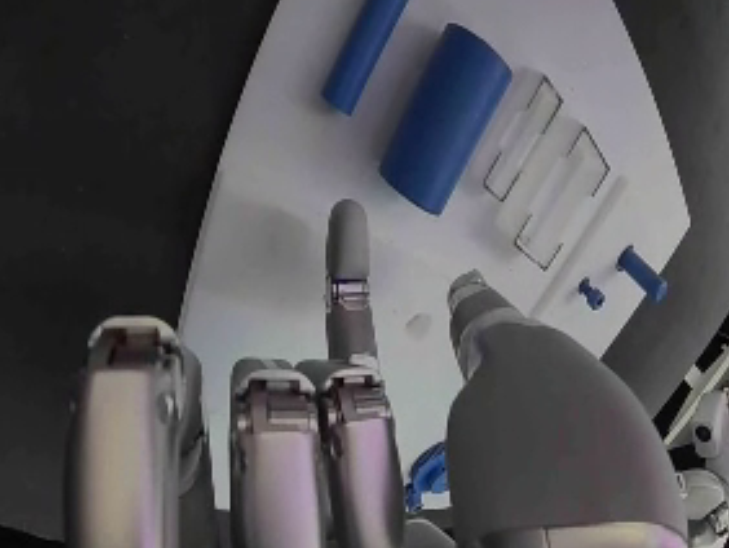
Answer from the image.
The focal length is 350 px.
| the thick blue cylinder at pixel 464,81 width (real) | 0.03 m |
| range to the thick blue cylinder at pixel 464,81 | 0.12 m |
